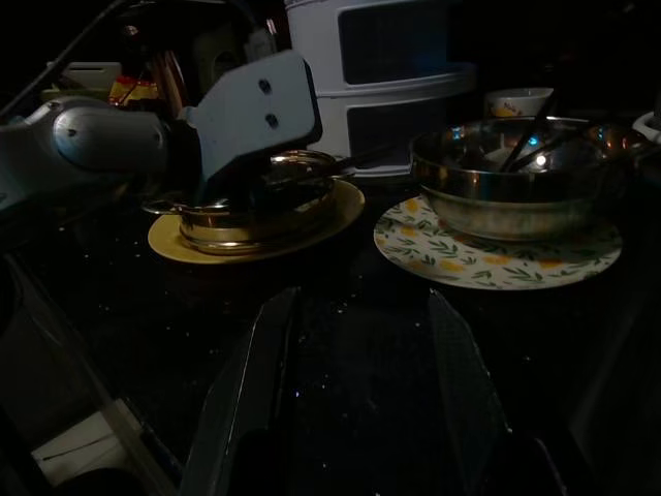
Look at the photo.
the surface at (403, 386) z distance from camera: 216 mm
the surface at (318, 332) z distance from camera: 266 mm
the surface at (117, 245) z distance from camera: 434 mm
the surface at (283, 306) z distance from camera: 94 mm
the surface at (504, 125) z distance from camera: 382 mm
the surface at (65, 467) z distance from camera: 1107 mm
